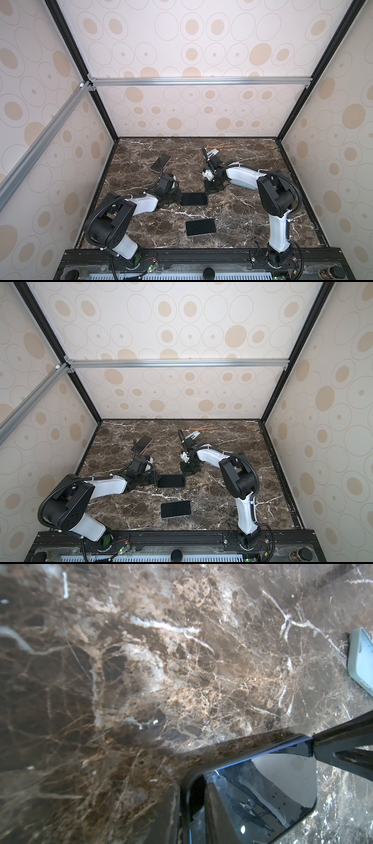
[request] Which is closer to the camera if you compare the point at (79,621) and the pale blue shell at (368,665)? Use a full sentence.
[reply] Between the point at (79,621) and the pale blue shell at (368,665), the lens is nearest to the point at (79,621).
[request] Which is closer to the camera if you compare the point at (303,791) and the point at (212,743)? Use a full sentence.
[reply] Between the point at (303,791) and the point at (212,743), the lens is nearest to the point at (212,743).
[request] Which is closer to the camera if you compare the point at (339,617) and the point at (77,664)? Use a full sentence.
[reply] Between the point at (339,617) and the point at (77,664), the lens is nearest to the point at (77,664).
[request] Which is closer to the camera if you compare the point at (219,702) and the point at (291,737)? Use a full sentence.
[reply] Between the point at (219,702) and the point at (291,737), the lens is nearest to the point at (219,702).
